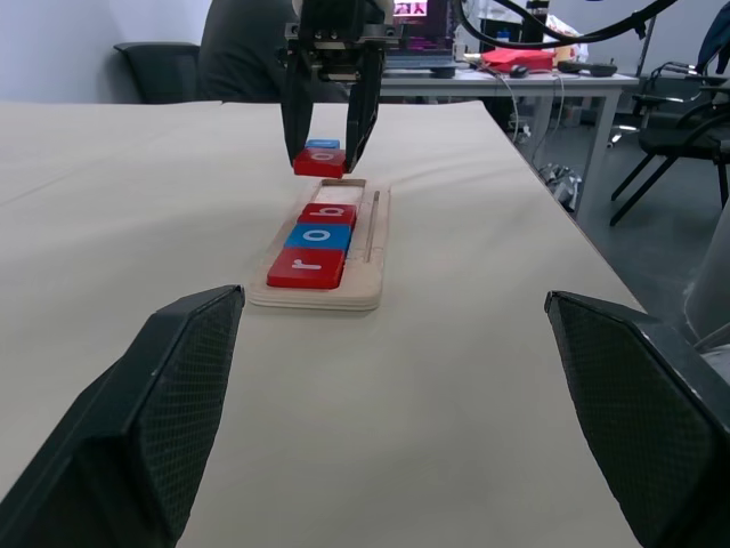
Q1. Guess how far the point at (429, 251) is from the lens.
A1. Approximately 25 cm.

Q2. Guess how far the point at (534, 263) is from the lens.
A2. Approximately 24 cm.

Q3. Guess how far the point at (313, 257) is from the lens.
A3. Approximately 22 cm.

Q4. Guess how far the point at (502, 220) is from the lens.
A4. Approximately 29 cm.

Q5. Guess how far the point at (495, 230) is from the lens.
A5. Approximately 27 cm.

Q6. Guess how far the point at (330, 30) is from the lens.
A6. Approximately 25 cm.

